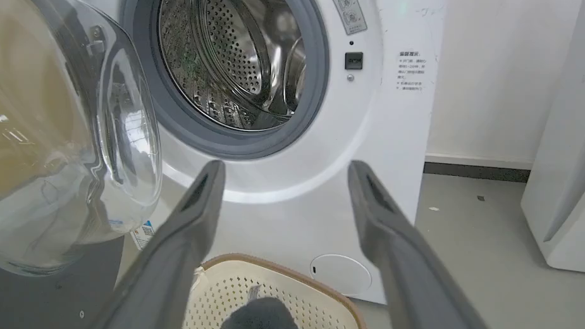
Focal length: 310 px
**nearer the camera? the point at (199,124) or the point at (367,201)
Answer in a sentence.**
The nearer one is the point at (367,201).

**nearer the camera? the point at (426,43) or the point at (274,78)
Answer in a sentence.**
The nearer one is the point at (426,43).

**nearer the camera? the point at (396,231) or the point at (568,288)
Answer in a sentence.**
The nearer one is the point at (396,231).

**what is distance of the point at (341,53) to the camera
Measure in cm. Tell me briefly.**
39.2 centimeters, roughly.

**Any idea how far the point at (568,288) is from the point at (341,53), in cm? Tell me briefly.**
About 66.9 centimeters apart.

